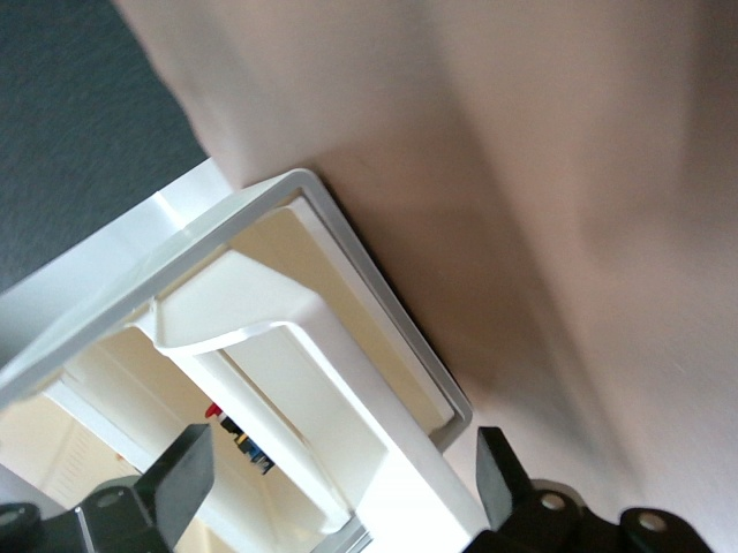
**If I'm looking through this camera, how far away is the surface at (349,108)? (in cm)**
22.6 cm.

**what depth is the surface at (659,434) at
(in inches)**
7.5 in.

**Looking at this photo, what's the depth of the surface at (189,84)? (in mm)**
484 mm.

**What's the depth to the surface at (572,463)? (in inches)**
11.8 in.

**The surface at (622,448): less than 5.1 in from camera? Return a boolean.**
False

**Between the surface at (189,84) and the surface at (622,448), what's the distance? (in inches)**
20.2 in.

